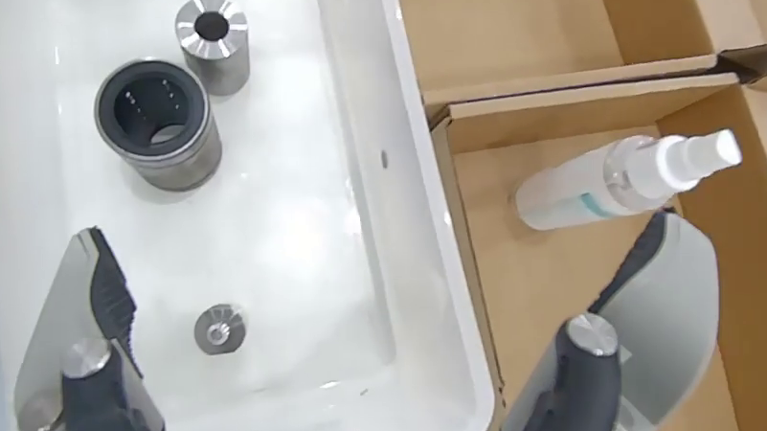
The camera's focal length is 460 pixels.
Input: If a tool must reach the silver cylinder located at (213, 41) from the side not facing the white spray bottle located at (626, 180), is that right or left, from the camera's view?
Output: left
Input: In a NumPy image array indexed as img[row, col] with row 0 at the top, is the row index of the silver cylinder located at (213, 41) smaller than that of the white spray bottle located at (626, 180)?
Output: yes
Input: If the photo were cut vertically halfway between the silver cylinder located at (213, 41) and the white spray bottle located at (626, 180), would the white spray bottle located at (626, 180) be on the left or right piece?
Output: right
